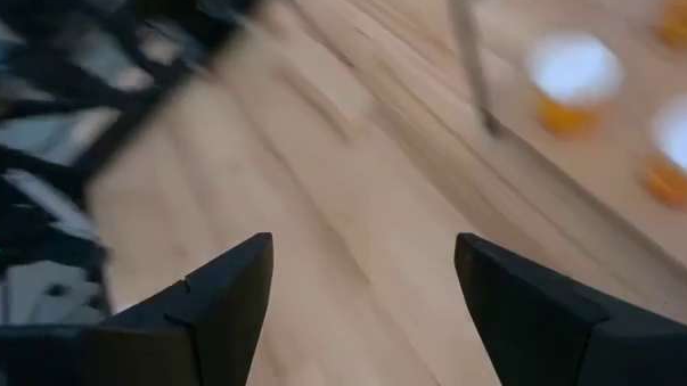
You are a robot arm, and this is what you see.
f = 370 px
For alignment with the white cap seen at (575, 67), the direction of travel is right.
Per the wrist feed, pointing the jaws at the white cap seen at (575, 67) needs a move up.
The remaining forward travel before the fingers are even with the white cap seen at (575, 67) is 15 centimetres.
